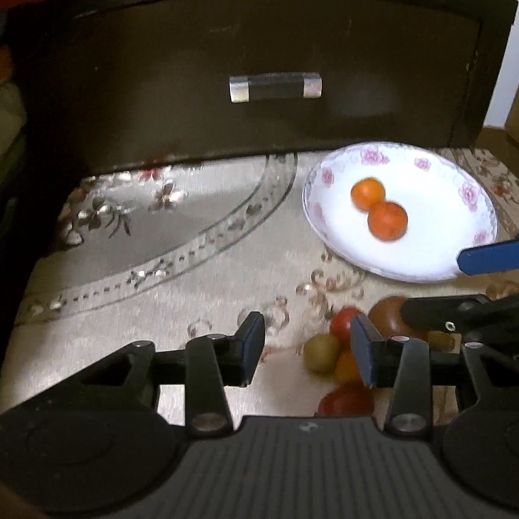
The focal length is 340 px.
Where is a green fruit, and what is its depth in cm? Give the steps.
Location: (321, 350)
Edge pixels: (303, 347), (338, 358)
Size in the image = √((338 - 303)² + (358 - 347)²) = 37 px
Real size ≈ 2.4 cm
Depth = focal length × real size / size in the image = 340 × 2.4 / 37 = 22.1 cm
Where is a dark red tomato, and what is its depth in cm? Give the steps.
Location: (336, 323)
Edge pixels: (338, 339), (350, 306)
Size in the image = √((350 - 338)² + (339 - 306)²) = 35 px
Real size ≈ 2.4 cm
Depth = focal length × real size / size in the image = 340 × 2.4 / 35 = 23.3 cm
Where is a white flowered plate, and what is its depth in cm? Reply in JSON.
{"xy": [451, 212], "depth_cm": 31.6}
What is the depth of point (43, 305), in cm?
22.6
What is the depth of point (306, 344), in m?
0.215
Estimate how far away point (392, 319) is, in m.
0.195
